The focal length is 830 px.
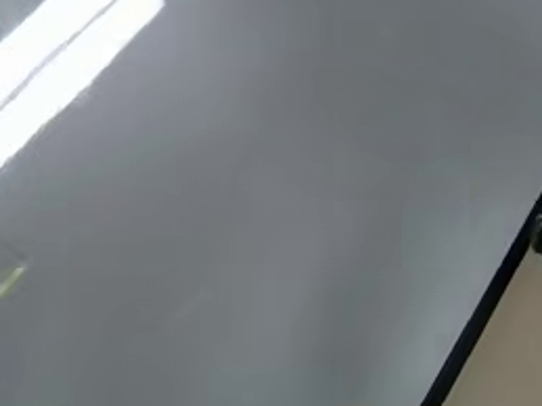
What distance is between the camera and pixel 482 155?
0.714 ft

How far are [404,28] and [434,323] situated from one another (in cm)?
7.6

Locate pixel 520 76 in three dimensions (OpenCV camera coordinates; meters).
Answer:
(0.068, -0.035, 0.233)

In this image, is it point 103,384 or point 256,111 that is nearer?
point 103,384

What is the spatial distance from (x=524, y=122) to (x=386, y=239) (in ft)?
0.201

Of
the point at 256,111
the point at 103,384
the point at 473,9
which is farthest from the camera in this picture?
the point at 473,9

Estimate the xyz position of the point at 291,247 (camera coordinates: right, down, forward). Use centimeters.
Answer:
(0.4, 1.0, 18.2)

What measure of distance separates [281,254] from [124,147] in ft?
0.135

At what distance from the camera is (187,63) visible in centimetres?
18.1

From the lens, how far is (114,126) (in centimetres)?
16.9

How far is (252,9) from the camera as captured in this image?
7.62 inches

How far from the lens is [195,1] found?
0.186 m

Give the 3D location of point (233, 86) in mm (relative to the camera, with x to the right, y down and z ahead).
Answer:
(-9, -26, 185)

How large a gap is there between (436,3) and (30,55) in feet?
0.372

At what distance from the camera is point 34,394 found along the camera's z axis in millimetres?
147

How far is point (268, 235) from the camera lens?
0.180m

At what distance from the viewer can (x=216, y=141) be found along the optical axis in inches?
7.08

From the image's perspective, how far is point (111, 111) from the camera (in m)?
0.169

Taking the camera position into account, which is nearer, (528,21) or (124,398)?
(124,398)

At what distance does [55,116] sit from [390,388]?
0.093 m

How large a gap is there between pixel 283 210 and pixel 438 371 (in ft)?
0.170

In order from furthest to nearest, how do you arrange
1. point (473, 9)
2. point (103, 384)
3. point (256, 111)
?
1. point (473, 9)
2. point (256, 111)
3. point (103, 384)

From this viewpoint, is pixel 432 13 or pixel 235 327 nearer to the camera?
pixel 235 327
